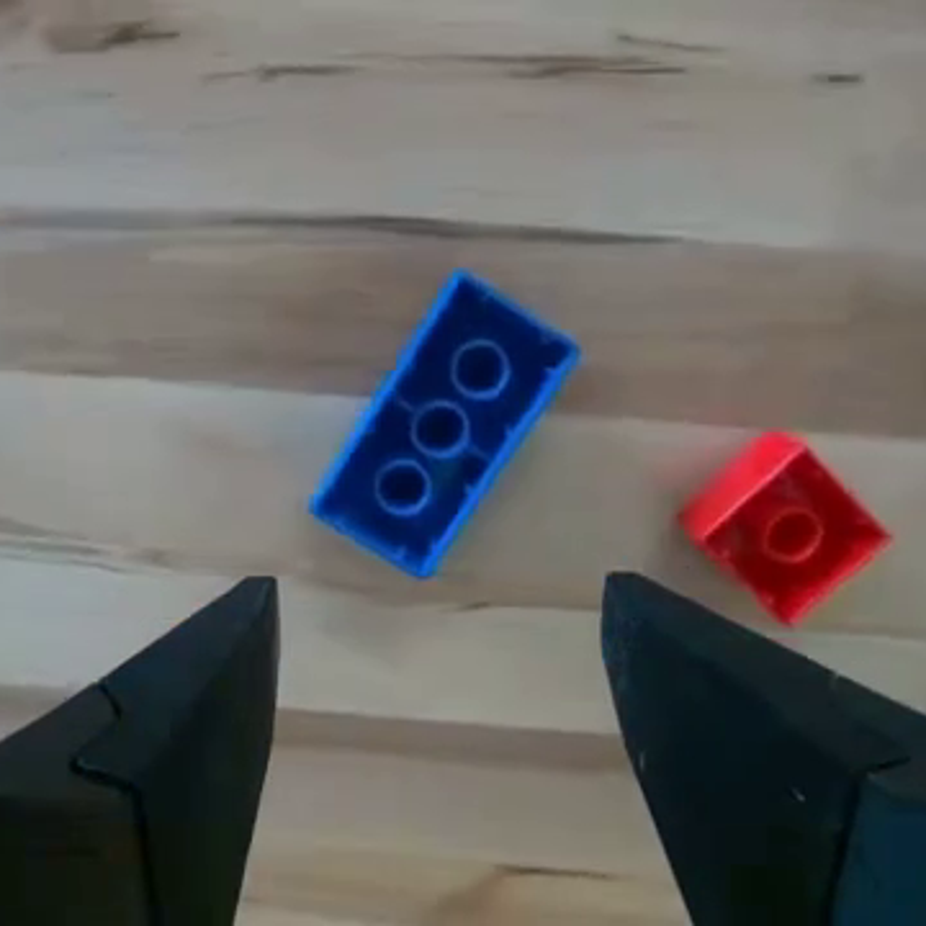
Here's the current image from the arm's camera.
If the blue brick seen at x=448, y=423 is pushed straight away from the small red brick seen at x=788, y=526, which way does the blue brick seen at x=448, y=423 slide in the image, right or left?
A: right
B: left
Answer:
B: left
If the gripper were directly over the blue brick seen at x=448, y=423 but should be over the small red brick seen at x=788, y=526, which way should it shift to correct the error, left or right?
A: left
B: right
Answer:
B: right
